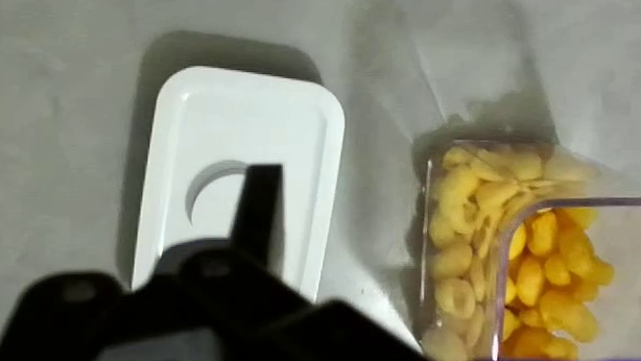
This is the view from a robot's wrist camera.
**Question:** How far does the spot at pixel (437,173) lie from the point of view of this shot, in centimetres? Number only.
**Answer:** 46.3

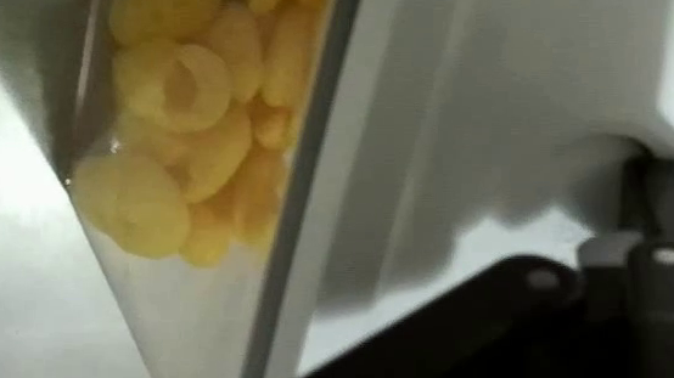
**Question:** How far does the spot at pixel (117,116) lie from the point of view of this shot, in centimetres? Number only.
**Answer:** 27.0

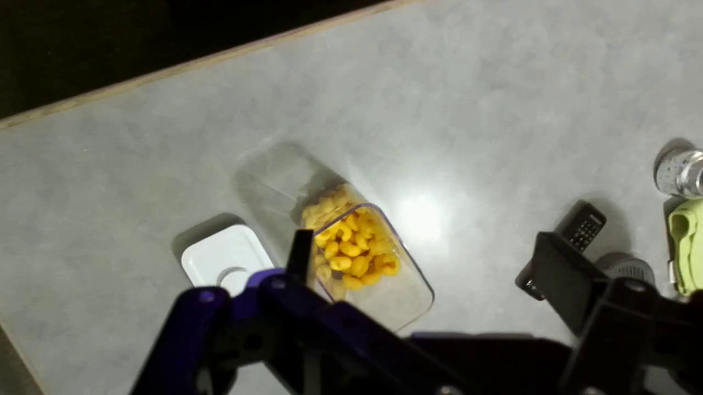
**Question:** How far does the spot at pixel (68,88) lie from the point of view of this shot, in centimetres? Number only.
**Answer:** 124.0

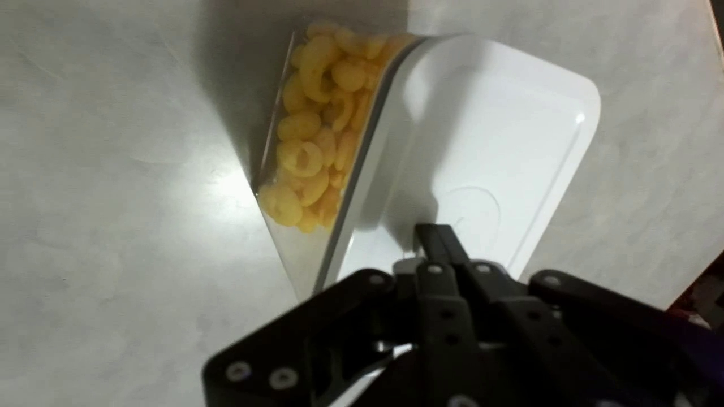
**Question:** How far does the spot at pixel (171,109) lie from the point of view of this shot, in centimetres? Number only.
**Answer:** 26.0

